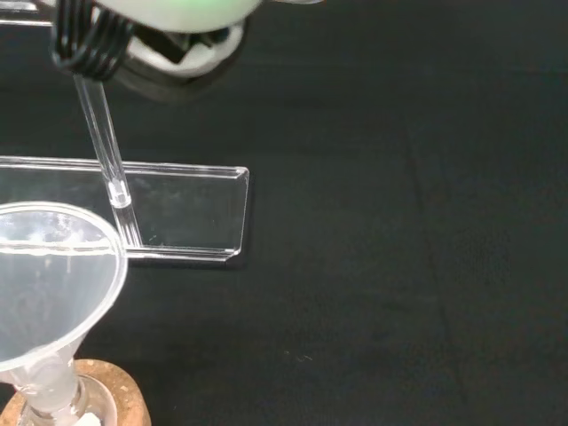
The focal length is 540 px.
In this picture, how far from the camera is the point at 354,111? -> Relative to the camera, the point at 354,111 sits at a depth of 549 millimetres.
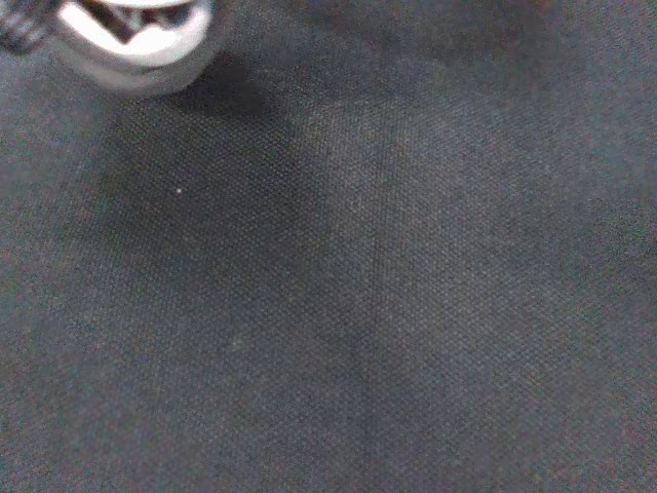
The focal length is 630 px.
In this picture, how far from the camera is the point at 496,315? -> Relative to the camera, the point at 496,315 sits at a depth of 110 millimetres.
